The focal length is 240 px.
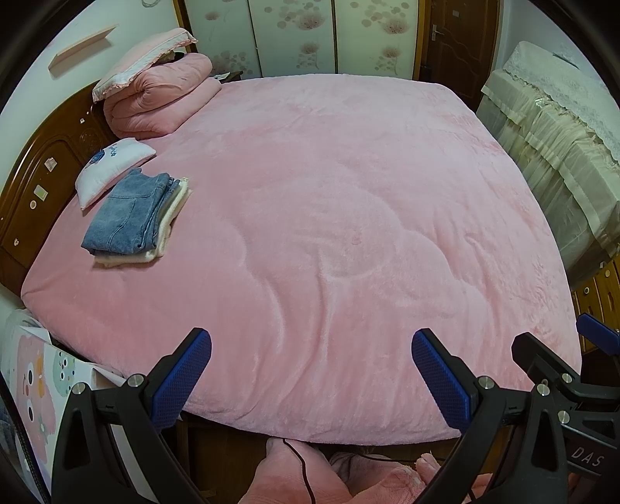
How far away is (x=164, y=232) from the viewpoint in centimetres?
50.1

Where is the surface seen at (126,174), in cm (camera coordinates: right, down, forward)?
(-73.4, -36.5, 69.6)

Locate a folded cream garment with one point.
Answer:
(163, 232)

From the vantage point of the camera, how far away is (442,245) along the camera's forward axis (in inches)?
18.34

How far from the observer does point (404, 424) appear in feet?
1.037

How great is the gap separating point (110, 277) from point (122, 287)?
67mm

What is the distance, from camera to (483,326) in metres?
0.368

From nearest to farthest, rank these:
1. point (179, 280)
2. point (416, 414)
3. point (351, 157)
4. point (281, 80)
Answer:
point (416, 414) → point (179, 280) → point (351, 157) → point (281, 80)

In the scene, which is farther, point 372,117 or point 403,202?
point 372,117

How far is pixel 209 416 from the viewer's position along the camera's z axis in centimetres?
35.3

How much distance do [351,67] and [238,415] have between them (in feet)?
7.751

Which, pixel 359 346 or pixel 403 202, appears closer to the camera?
pixel 359 346

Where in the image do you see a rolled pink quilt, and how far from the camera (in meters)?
[163, 97], 0.793 meters

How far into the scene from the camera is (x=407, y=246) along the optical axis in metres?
0.471

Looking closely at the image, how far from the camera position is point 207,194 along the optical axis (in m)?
0.604

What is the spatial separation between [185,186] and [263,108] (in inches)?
23.20

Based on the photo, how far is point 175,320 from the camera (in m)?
0.423

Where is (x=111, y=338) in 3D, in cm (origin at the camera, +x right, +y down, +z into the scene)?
(-46.6, 17.2, 39.9)

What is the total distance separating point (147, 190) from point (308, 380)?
60.5 centimetres

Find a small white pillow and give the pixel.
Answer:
(112,166)

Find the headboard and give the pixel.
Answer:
(35,186)

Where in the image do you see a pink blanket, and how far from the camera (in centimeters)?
(329, 217), 52.2 centimeters
